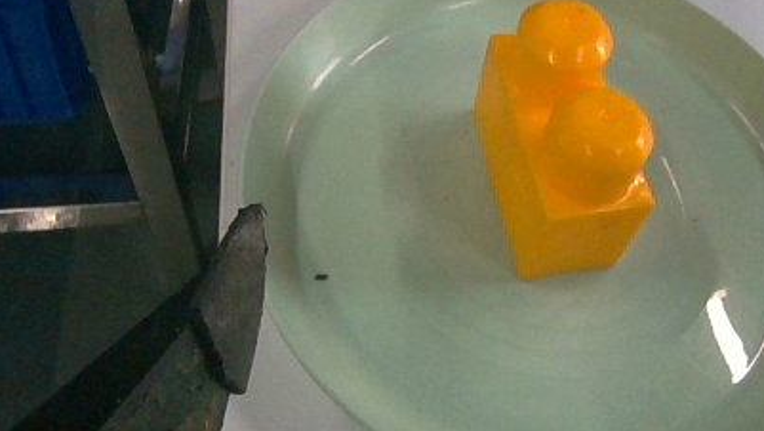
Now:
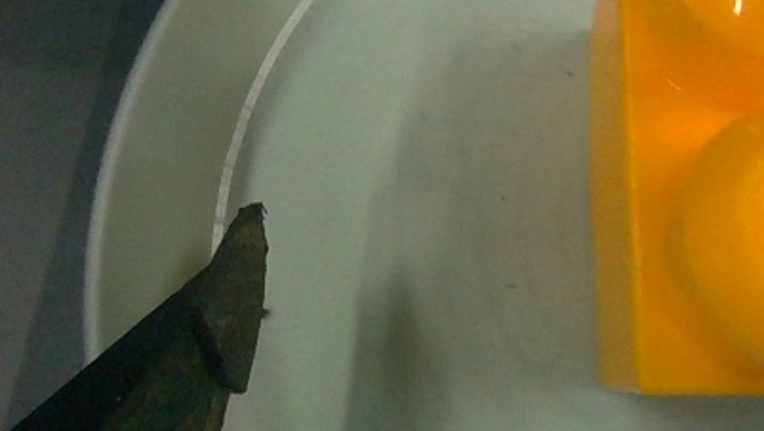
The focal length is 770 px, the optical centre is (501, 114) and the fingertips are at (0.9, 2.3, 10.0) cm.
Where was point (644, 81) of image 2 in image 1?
[520, 99]
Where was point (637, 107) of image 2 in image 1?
[519, 110]
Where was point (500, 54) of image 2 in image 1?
[426, 127]
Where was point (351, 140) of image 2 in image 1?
[353, 180]
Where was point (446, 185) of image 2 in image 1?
[413, 196]
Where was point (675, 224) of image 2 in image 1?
[552, 138]
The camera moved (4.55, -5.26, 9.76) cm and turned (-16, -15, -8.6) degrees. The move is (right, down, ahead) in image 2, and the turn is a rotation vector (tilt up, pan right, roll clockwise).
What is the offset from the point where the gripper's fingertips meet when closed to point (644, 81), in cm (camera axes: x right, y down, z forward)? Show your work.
Match in image 1: (520, 99)
Lens distortion: small
Corrected for the turn = (520, 99) rotated by (16, 15, 8.6) degrees = (754, -110)
Parallax in y = -110 − 81 = -191 px
Pixels from centre = -110 − 114 = -224 px
Depth = (focal length × move down − pixels from centre × move ahead) ÷ parallax = (770 × (-5.26) − (-224) × 9.76) ÷ (-191) = (-4050.2 − (-2186.24)) ÷ (-191) = -1863.96 ÷ (-191) = 9.8 cm
Right of the camera = (x − centre x) × depth ÷ focal length = (644 − 501) × 9.8 ÷ 770 = 1.8 cm
Down from the camera = (y − centre y) × depth ÷ focal length = (81 − 114) × 9.8 ÷ 770 = -0.4 cm
Offset = (right, down, depth) − fingertips = (1.8, -0.4, 9.8) − (0.9, 2.3, 10.0) = (0.9, -2.7, -0.2) cm
Between the fingers? no
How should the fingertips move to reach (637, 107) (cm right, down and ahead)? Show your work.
Match in image 1: (519, 110)
Lens distortion: small
Corrected for the turn = (519, 110) rotated by (16, 15, 8.6) degrees = (750, -97)
Parallax in y = -97 − 107 = -204 px
Pixels from centre = -97 − 114 = -211 px
Depth = (focal length × move down − pixels from centre × move ahead) ÷ parallax = (770 × (-5.26) − (-211) × 9.76) ÷ (-204) = (-4050.2 − (-2059.36)) ÷ (-204) = -1990.84 ÷ (-204) = 9.8 cm
Right of the camera = (x − centre x) × depth ÷ focal length = (637 − 501) × 9.8 ÷ 770 = 1.7 cm
Down from the camera = (y − centre y) × depth ÷ focal length = (107 − 114) × 9.8 ÷ 770 = -0.1 cm
Offset = (right, down, depth) − fingertips = (1.7, -0.1, 9.8) − (0.9, 2.3, 10.0) = (0.8, -2.4, -0.2) cm
Between the fingers? no
